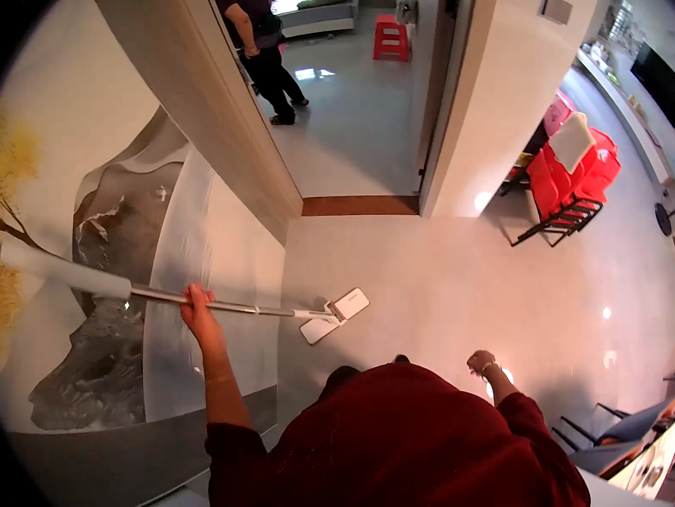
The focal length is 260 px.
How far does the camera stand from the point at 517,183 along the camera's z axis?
1.373 meters

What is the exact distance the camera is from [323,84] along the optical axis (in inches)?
84.20

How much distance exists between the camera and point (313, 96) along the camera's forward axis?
6.858 feet

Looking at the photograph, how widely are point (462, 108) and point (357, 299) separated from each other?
109.5 cm

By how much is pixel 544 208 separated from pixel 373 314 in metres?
1.120

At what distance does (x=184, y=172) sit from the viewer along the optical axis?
0.657 metres

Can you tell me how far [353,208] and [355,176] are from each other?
0.236 m

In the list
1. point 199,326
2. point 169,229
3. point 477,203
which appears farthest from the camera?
point 477,203

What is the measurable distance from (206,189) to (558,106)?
1670 mm

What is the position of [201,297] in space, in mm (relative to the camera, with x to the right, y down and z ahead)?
(-232, 74, 396)

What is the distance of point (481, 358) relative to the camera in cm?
55.7

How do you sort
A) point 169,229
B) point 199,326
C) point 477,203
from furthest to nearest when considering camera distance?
1. point 477,203
2. point 169,229
3. point 199,326

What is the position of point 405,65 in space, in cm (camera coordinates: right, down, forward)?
(59.2, -177.1, 191.2)

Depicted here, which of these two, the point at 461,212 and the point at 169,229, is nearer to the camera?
the point at 169,229

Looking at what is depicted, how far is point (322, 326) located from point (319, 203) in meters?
0.789

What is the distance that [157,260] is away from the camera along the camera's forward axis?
57.4cm

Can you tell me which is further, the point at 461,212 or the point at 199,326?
the point at 461,212

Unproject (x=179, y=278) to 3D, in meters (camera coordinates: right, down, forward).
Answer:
(-0.463, 0.070, 0.655)

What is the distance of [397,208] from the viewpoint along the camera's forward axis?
5.292ft

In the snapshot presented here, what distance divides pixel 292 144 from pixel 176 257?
157.5 centimetres

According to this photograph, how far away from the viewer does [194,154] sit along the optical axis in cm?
69.1

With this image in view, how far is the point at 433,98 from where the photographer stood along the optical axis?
87.7 cm
